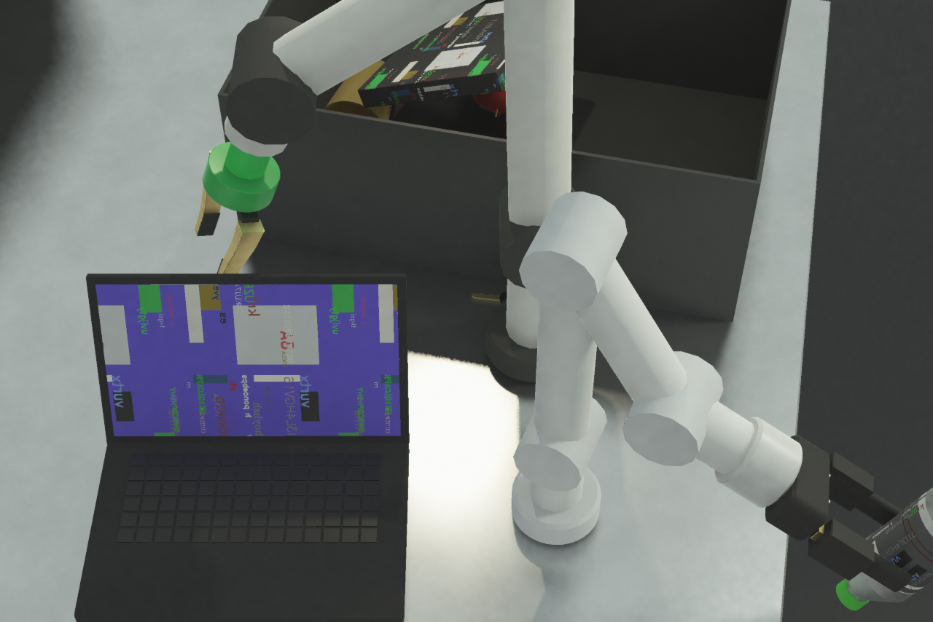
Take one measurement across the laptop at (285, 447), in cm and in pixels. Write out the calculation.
Physical span ≈ 32.3 cm
Edges: (106, 447), (409, 447)
Span in pixels = 409 - 106 = 303 px
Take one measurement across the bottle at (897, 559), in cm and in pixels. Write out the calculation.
Physical span ≈ 6.3 cm
Edges: (876, 531), (920, 588)
Span in pixels = √((920 - 876)² + (588 - 531)²) = 72 px
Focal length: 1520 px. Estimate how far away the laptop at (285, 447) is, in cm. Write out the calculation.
Depth = focal length × physical span / span in pixels = 1520 × 32.3 / 303 = 162.0 cm
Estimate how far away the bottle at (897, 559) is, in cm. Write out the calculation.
Depth = focal length × physical span / span in pixels = 1520 × 6.3 / 72 = 133.0 cm
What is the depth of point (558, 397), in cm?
139.4
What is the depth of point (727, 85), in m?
1.998
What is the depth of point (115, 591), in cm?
149.9
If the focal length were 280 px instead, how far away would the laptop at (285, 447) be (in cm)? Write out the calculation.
Depth = focal length × physical span / span in pixels = 280 × 32.3 / 303 = 29.8 cm
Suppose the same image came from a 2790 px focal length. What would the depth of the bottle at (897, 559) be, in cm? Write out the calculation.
Depth = focal length × physical span / span in pixels = 2790 × 6.3 / 72 = 244.1 cm
